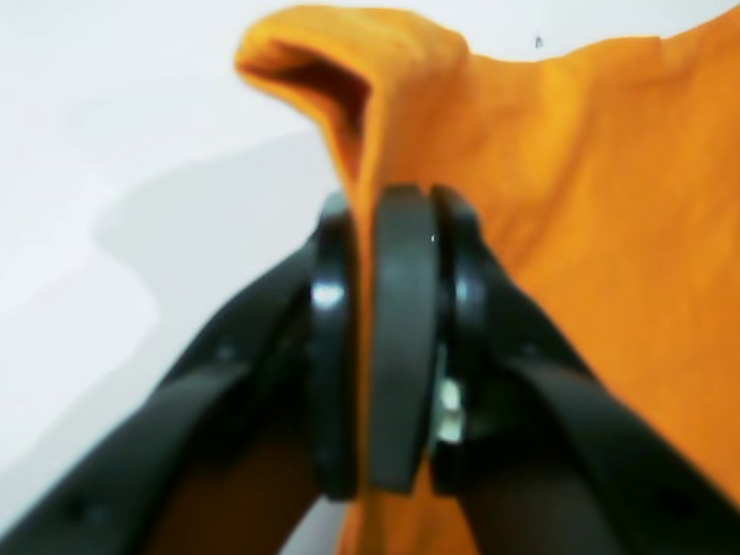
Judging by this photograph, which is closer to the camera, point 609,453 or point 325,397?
point 609,453

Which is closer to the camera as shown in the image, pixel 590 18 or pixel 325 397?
pixel 325 397

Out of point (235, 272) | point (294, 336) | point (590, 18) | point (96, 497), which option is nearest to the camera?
point (96, 497)

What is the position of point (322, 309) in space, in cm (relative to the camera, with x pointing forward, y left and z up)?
(9.3, 0.6, -0.4)

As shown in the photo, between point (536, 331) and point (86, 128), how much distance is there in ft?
0.35

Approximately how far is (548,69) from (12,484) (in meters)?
0.16

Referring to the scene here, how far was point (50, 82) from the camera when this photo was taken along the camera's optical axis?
0.492 ft

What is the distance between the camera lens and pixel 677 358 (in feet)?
0.66

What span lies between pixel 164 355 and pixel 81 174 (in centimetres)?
4.0

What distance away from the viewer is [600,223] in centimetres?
19.5

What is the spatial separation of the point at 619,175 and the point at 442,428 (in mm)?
129

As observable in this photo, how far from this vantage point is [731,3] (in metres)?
0.25

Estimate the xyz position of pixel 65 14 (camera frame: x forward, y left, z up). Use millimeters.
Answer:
(154, 64, 55)

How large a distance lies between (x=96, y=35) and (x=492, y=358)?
4.58 inches

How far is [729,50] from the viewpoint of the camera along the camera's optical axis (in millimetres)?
240

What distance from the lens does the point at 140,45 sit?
159 millimetres

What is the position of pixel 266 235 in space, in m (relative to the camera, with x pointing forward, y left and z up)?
(0.164, 0.023, 0.009)

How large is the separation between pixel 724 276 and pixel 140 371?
167 mm

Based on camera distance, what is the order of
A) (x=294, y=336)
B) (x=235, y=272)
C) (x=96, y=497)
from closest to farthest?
(x=96, y=497) → (x=294, y=336) → (x=235, y=272)

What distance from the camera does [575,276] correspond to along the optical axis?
0.618 ft

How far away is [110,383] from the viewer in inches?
5.69

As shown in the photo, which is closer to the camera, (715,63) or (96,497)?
(96,497)

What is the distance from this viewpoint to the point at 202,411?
3.00 inches
